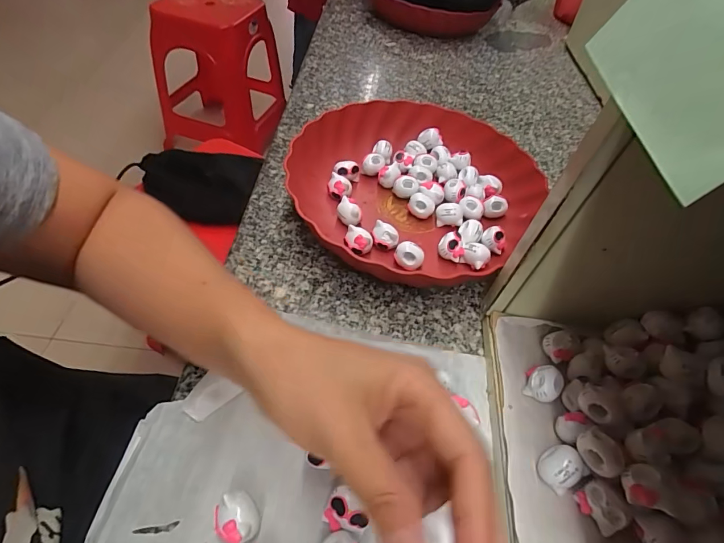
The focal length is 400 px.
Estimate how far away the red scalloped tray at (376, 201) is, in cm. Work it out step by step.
Opposite edges: (285, 190), (548, 190)
Actual size ≈ 25.9 cm
Apparent size = 548 - 285 = 263 px
Depth = focal length * actual size / apparent size = 400 * 25.9 / 263 = 39.4 cm
